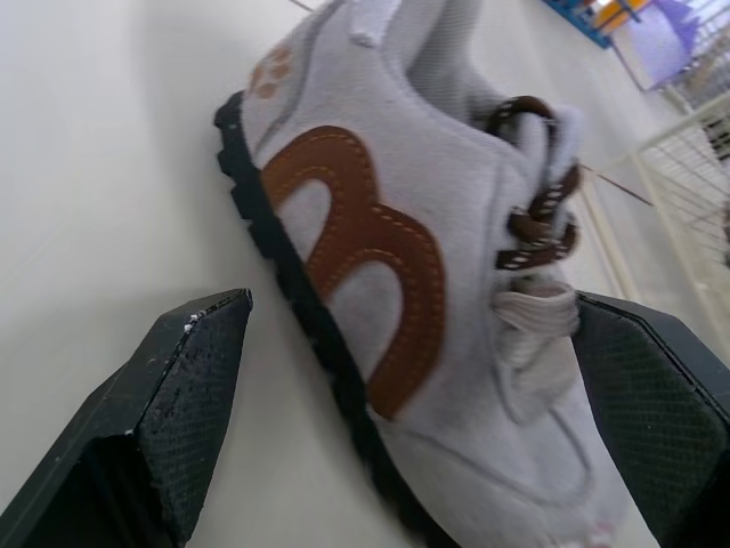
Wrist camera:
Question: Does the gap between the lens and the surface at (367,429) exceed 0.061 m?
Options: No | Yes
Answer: Yes

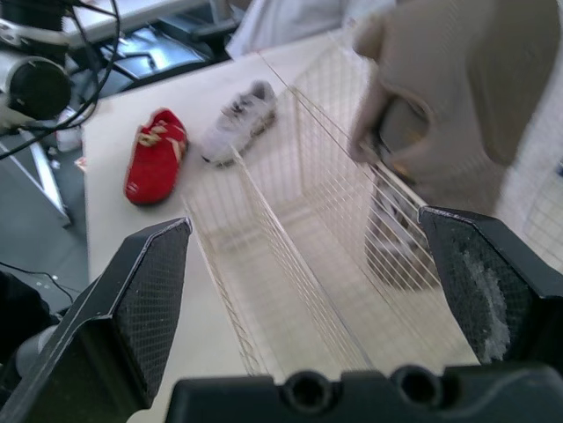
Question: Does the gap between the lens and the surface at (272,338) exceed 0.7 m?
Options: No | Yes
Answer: No

